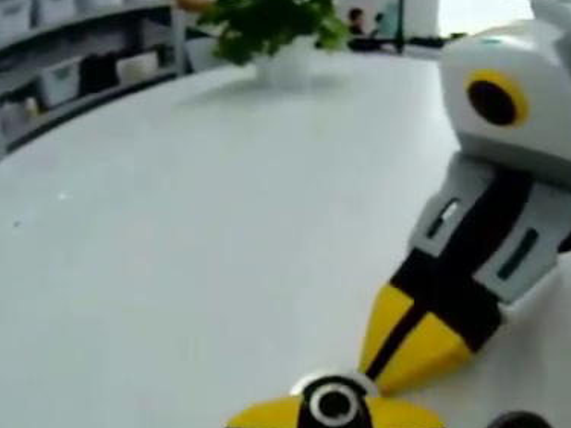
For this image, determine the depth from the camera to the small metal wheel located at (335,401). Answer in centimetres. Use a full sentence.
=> In camera coordinates, the small metal wheel located at (335,401) has a depth of 11.4 centimeters.
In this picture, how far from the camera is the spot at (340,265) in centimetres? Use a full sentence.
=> The picture puts the spot at (340,265) at a depth of 21.1 centimeters.
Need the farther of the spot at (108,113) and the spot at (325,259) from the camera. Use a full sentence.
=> In terms of distance to the camera, between the spot at (108,113) and the spot at (325,259) the larger belongs to the spot at (108,113).
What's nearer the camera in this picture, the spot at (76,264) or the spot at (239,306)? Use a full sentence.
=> When the spot at (76,264) and the spot at (239,306) are compared by distance to the camera, the closer is the spot at (239,306).
